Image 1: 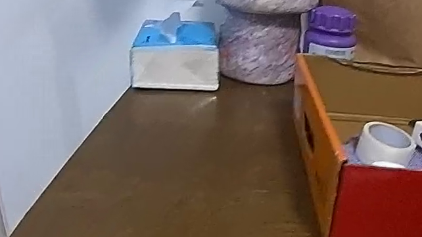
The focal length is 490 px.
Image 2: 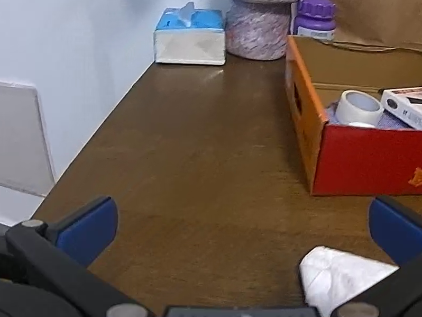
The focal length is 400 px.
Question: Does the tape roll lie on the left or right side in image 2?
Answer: right

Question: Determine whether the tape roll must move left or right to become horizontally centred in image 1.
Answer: left

